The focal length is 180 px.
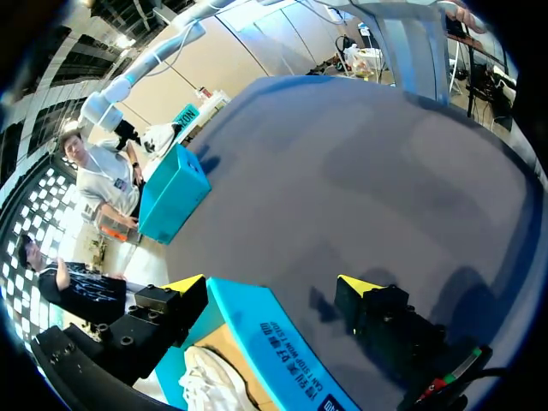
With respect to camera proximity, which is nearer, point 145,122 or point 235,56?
point 235,56

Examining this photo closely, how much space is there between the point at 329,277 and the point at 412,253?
14.8cm

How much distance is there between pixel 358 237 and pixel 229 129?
0.74 m

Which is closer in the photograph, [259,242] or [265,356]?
[265,356]

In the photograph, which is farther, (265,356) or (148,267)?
(148,267)

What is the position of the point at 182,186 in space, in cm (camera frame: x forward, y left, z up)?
(53.9, 29.3, 7.7)

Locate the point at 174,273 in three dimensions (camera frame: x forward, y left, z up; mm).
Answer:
(529, 337, -219)

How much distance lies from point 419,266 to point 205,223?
55.8 centimetres

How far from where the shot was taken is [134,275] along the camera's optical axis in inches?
108.26

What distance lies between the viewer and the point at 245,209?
18.36 inches

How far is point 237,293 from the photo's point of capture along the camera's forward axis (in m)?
0.24

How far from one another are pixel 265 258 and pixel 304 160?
0.813ft

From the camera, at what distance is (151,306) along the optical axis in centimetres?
6.1

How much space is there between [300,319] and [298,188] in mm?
271

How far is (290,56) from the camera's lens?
1813mm

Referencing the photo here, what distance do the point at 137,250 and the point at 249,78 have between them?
12.874ft

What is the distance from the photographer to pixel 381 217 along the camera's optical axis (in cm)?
27.4

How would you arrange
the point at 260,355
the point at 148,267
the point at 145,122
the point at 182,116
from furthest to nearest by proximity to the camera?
1. the point at 148,267
2. the point at 145,122
3. the point at 182,116
4. the point at 260,355

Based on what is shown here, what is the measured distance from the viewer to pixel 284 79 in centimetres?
75.0

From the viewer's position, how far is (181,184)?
53.2 centimetres

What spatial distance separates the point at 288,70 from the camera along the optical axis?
191.1 cm

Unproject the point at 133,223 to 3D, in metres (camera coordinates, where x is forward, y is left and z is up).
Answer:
(1.128, 1.108, -0.112)

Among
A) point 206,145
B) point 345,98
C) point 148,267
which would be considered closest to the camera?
point 345,98
